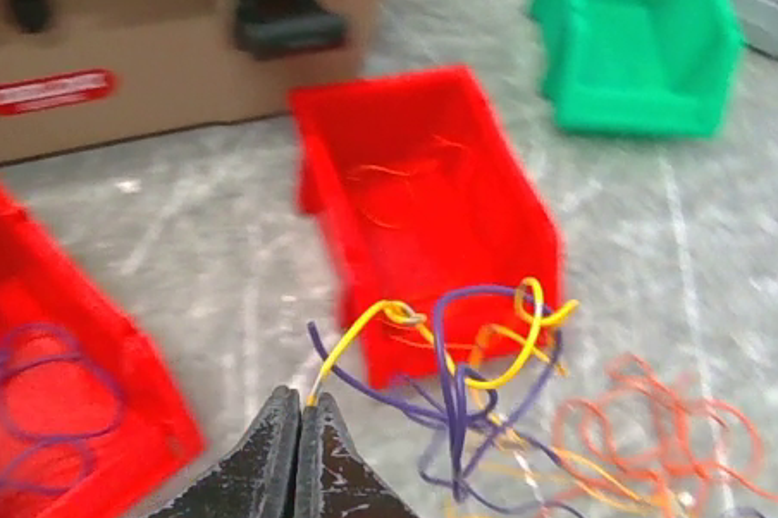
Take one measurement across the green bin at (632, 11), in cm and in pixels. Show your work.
True size ≈ 15.7 cm
Opposite edges: (530, 13), (739, 29)
Size in the image = √((739 - 530)² + (29 - 13)²) = 210 px
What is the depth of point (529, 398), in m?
0.449
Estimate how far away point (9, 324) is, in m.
0.433
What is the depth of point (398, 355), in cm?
40.4
